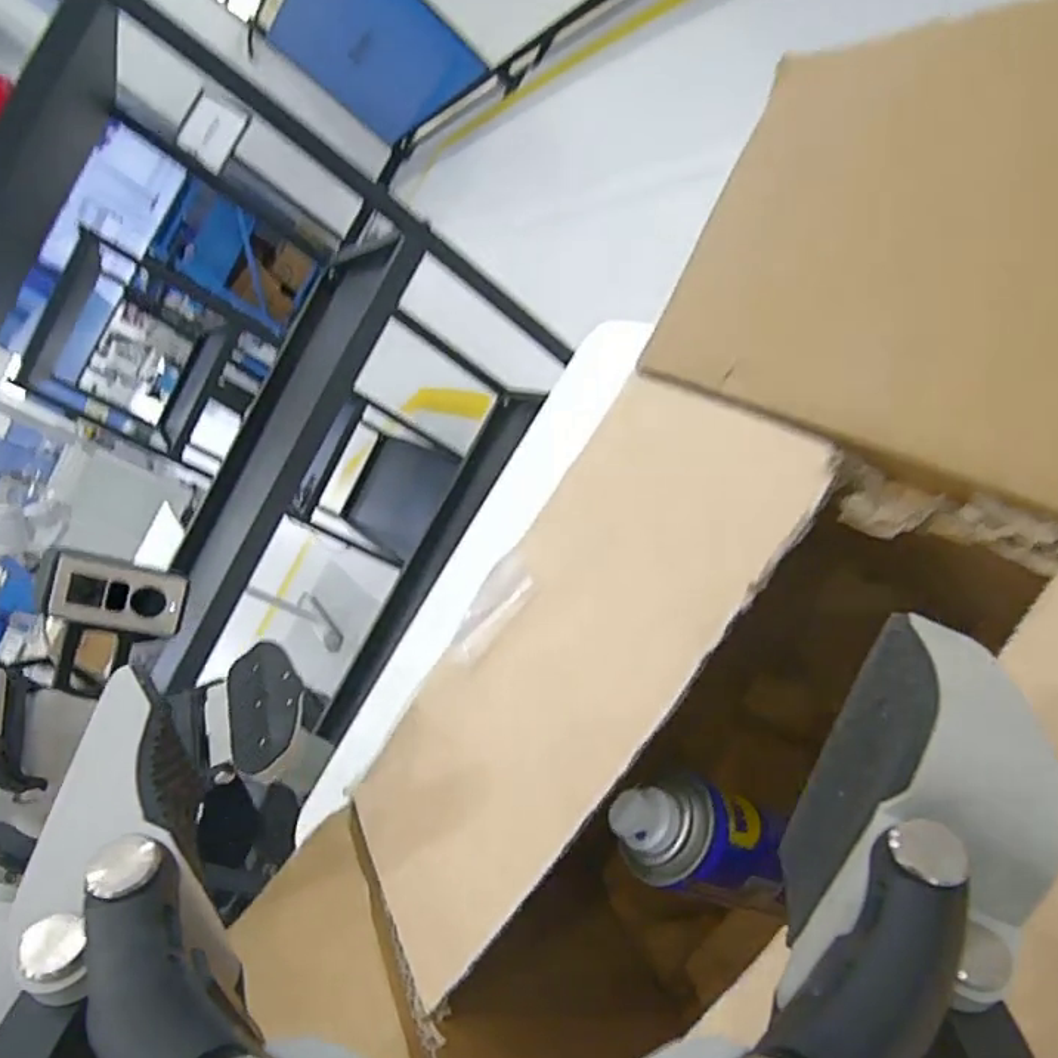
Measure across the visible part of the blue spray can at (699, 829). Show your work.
Actual size ≈ 3.9 cm
Edges: (686, 894), (709, 784)
Size in pixels = √((709 − 686)² + (894 − 784)²) = 112 px
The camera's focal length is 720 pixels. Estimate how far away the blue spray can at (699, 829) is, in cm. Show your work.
Depth = focal length × actual size ÷ size in pixels = 720 × 3.9 ÷ 112 = 25.1 cm
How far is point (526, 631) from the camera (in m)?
0.274
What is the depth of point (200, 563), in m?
0.856
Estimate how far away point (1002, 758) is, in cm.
7.6
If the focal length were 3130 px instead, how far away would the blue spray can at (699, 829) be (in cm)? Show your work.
Depth = focal length × actual size ÷ size in pixels = 3130 × 3.9 ÷ 112 = 109.0 cm
